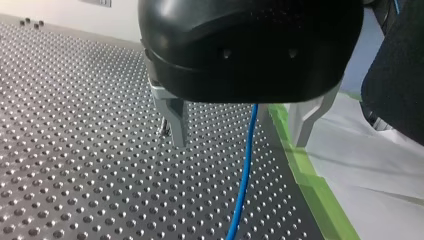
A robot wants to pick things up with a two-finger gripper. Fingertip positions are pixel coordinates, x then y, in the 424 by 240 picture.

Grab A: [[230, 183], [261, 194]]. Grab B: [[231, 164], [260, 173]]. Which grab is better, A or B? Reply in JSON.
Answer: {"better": "B", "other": "off_balance"}

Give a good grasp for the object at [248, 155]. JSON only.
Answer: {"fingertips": [[237, 155], [256, 161]]}

